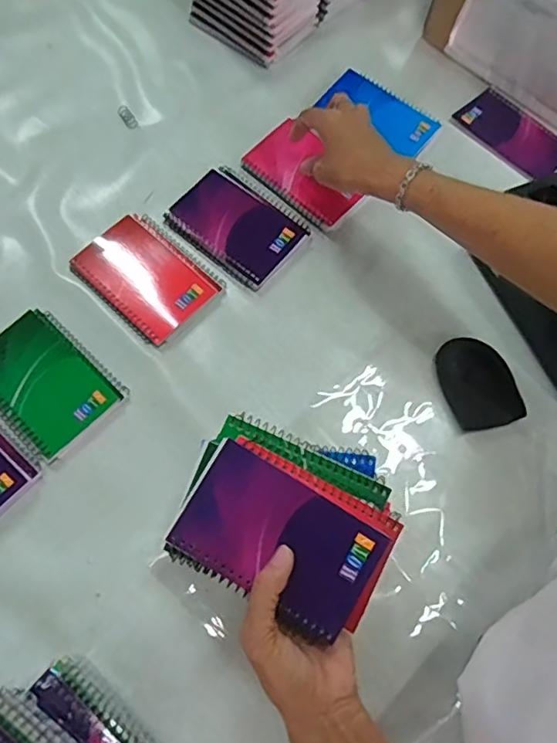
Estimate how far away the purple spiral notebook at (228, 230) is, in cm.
58.2
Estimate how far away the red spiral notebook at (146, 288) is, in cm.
56.0
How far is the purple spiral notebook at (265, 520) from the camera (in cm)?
37.6
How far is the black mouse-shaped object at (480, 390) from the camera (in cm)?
51.6
